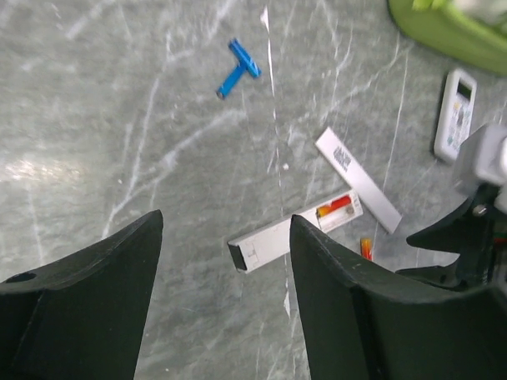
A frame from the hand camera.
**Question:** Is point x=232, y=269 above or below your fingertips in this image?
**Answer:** below

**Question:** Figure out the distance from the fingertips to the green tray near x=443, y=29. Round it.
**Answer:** 41 centimeters

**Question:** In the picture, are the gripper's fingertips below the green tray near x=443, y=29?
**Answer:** yes

